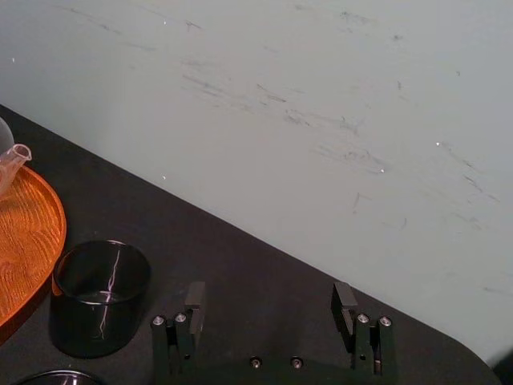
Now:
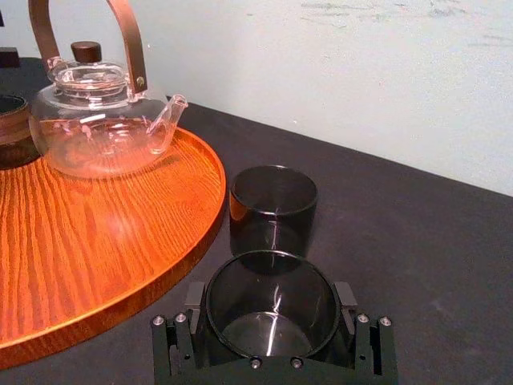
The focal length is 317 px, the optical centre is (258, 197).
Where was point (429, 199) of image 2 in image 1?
[268, 275]
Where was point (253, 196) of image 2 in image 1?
[86, 269]
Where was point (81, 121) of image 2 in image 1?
out of view
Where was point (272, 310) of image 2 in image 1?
out of view
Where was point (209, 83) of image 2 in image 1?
[80, 119]
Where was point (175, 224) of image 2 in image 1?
out of view
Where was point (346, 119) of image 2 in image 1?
[211, 187]
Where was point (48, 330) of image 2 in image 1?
out of view
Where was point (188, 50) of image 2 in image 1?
[61, 80]
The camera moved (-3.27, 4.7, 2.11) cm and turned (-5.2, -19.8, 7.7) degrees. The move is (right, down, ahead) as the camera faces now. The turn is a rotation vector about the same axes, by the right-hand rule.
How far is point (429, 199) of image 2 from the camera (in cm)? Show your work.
Match in image 1: (268, 275)
Lens distortion: small
With the camera's turn undone = (268, 275) rotated by (5.2, 19.8, -7.7) degrees = (391, 240)
Parallax in y = 240 − 199 = 41 px
Pixels from centre = 240 − 197 = 43 px
Depth = (focal length × move down − pixels from centre × move ahead) / parallax = (317 × 4.7 − 43 × 2.11) / 41 = (1489.9 − 90.73) / 41 = 1399.17 / 41 = 34.1 cm
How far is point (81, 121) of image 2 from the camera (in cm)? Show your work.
Match in image 1: out of view, so can't triangulate
Estimated depth ≈ 29.8 cm
